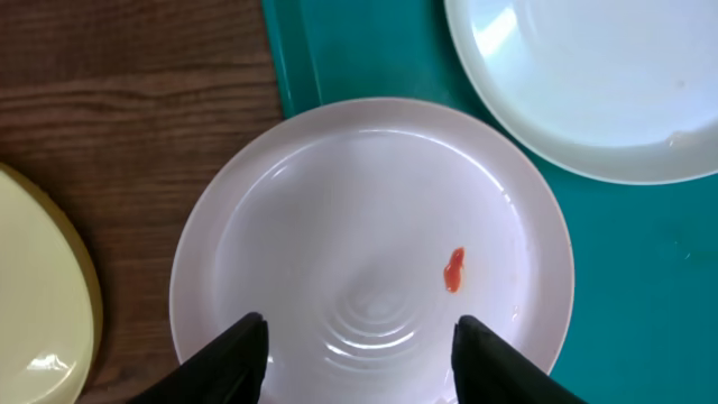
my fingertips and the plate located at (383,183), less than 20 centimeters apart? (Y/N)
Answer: Y.
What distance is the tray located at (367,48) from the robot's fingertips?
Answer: Approximately 14 centimeters.
